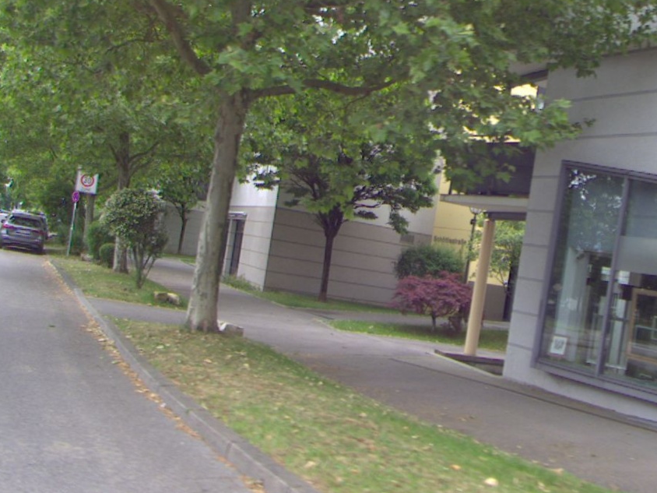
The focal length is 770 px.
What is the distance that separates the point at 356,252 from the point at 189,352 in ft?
67.4

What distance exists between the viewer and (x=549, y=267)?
12232 millimetres

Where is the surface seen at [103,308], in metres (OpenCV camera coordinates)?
(-4.29, 1.14, 15.23)

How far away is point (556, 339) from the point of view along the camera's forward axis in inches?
484

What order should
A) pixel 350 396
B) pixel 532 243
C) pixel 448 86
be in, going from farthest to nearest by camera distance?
pixel 532 243 > pixel 350 396 > pixel 448 86

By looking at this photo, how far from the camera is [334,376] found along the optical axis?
441 inches

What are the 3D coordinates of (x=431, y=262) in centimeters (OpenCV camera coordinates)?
(361, 54, 2641)

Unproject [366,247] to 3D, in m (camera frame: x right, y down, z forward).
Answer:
(1.53, 0.03, 29.93)

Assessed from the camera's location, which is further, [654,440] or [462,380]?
[462,380]

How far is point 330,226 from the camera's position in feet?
84.6

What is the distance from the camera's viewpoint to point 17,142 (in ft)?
124

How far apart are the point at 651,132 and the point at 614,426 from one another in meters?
4.37

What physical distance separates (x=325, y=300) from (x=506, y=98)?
1825cm

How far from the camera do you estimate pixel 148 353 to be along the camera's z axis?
30.0 ft

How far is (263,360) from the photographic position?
983cm

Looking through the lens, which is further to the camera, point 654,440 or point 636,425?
point 636,425

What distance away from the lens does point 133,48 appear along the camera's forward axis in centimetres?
1289

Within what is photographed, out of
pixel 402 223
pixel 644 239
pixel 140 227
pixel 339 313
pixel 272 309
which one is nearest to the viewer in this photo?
pixel 644 239

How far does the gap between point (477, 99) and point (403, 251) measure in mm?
18903

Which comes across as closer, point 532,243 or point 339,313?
point 532,243

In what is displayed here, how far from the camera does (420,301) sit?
20.5 metres

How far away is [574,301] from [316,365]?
14.3 feet

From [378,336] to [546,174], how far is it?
7.20 metres
